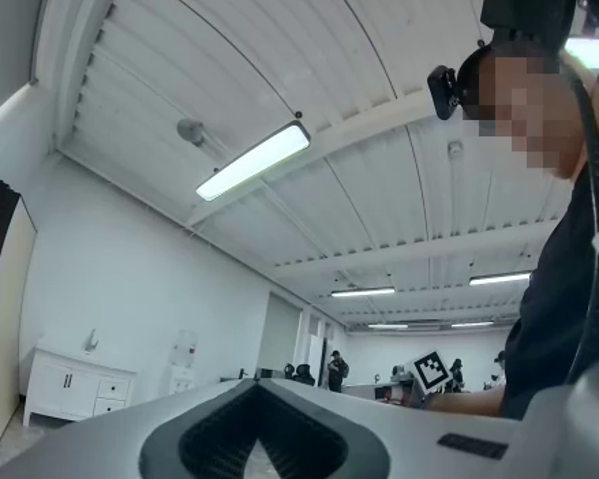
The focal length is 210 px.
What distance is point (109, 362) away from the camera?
1.436 meters

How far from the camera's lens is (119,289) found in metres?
1.823

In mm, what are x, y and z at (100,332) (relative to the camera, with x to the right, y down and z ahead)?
(-2215, 966, 1473)

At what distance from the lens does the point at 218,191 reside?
1.890 meters

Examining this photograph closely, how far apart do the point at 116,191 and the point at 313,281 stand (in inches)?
158.06

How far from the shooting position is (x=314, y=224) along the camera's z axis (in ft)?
9.345

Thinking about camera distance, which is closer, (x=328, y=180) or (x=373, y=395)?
(x=373, y=395)

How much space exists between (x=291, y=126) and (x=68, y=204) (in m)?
2.580

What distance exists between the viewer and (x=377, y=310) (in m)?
5.385

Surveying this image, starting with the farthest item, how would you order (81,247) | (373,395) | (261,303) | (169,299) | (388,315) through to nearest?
(388,315)
(261,303)
(169,299)
(81,247)
(373,395)

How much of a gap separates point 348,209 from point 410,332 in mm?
4455

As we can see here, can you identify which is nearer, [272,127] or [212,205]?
[272,127]

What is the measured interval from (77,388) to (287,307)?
14.233 feet

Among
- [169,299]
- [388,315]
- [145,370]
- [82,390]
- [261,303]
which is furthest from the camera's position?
[388,315]

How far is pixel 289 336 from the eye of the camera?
15.327 feet

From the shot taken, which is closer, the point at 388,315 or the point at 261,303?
the point at 261,303

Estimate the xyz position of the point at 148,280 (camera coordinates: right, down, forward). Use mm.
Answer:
(-1952, 472, 2175)

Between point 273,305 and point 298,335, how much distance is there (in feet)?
4.185

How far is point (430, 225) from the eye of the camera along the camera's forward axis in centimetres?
256.3

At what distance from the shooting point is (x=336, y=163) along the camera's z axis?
6.624 feet

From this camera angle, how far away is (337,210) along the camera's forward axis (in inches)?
101.81

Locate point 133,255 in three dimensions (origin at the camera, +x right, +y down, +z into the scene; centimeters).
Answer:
(-209.4, 12.8, 209.0)

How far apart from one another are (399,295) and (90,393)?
5456mm
